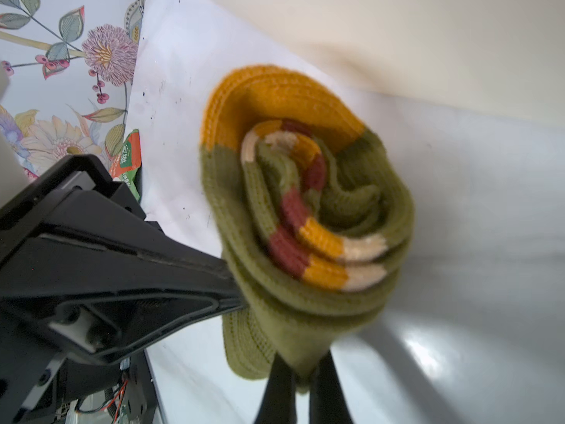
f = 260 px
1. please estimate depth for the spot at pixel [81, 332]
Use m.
roughly 0.115 m
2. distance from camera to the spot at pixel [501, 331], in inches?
roughly 2.8 in
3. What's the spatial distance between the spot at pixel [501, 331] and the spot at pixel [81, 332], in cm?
roughly 15.2 cm
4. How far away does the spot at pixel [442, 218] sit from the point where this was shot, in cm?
roughly 8.4 cm
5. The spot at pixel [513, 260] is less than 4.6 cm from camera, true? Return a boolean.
false
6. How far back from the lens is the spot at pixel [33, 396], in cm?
roughly 11.6 cm
